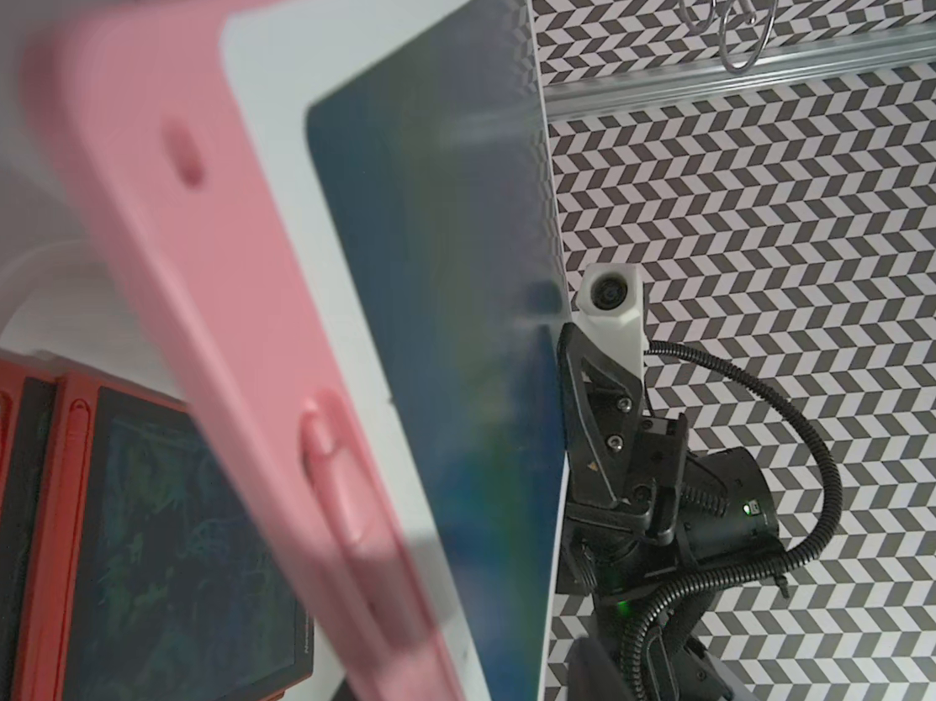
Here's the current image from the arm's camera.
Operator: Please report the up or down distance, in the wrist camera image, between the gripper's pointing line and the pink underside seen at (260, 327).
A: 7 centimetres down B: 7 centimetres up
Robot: B
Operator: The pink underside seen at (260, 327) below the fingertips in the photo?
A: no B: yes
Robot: A
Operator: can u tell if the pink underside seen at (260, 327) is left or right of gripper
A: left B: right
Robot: A
